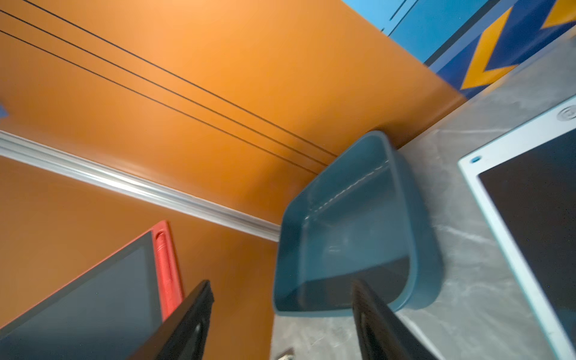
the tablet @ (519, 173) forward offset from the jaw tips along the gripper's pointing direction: 12.9cm
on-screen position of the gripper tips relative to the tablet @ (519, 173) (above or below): Below
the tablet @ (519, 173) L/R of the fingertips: Right
